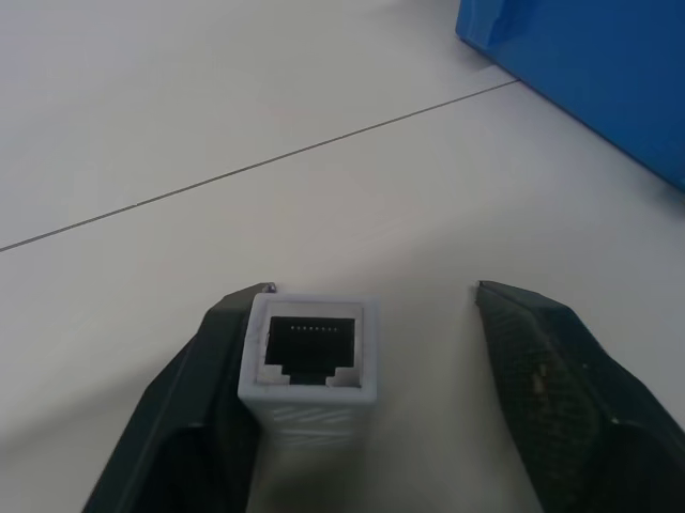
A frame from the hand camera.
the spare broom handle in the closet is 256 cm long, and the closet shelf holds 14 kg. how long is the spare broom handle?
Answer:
256 cm
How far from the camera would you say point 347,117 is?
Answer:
~136 millimeters
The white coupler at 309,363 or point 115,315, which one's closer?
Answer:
The white coupler at 309,363
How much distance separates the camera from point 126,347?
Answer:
~92 millimeters
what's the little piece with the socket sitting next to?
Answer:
It's right next to the dark gripper finger on the left.
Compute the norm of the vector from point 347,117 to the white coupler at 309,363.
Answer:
~93 millimeters
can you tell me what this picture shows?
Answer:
A small white connector with a network-style socket sits between two dark gripper fingers over a white surface, with part of a blue object in the top right corner.
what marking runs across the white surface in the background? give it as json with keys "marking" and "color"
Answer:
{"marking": "thin diagonal line", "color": "dark"}
